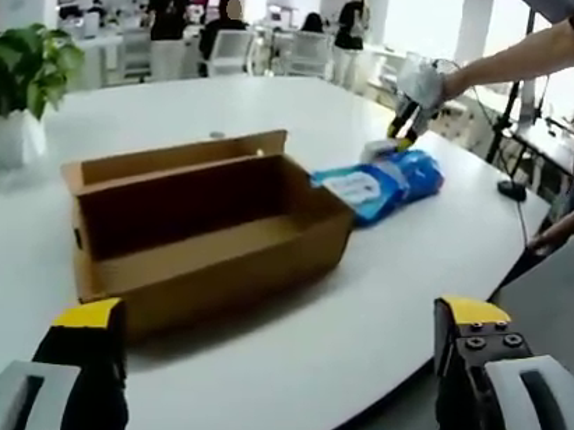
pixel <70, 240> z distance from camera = 0.33 m
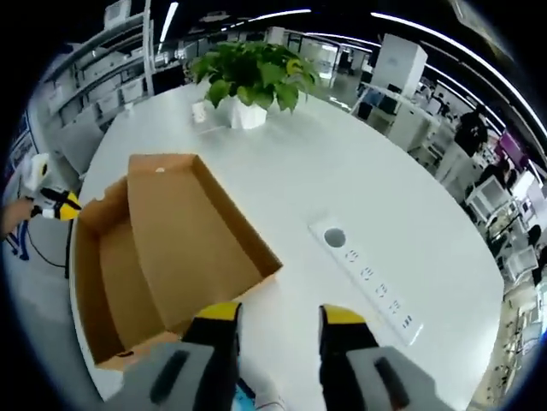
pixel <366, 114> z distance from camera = 2.95 m
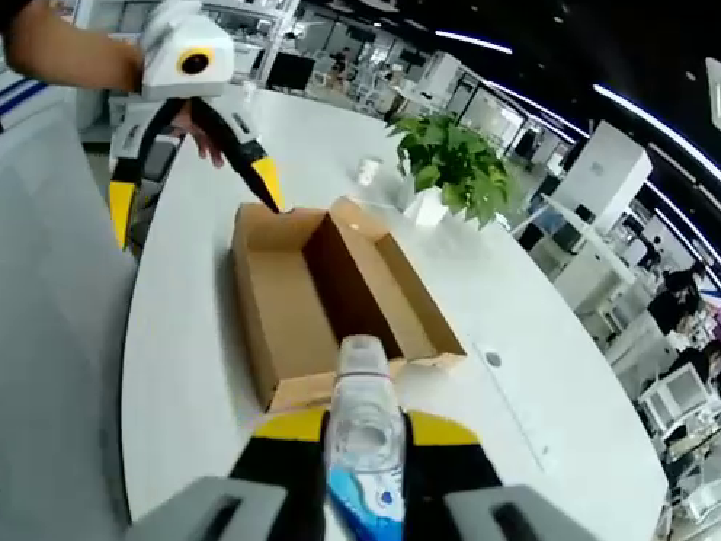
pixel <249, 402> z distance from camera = 0.31 m
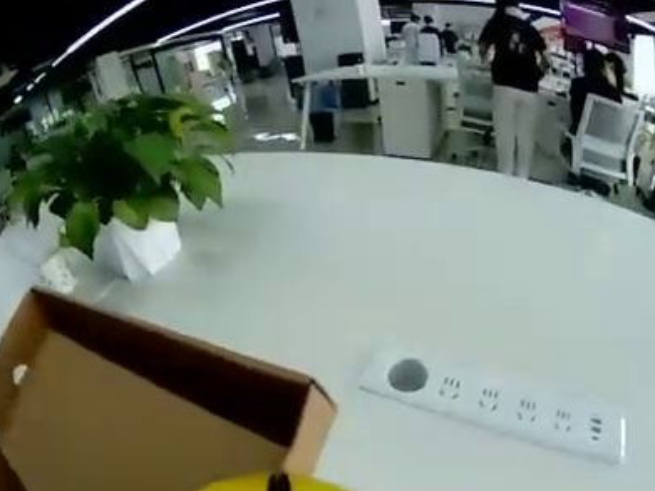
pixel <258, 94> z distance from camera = 5.63 m
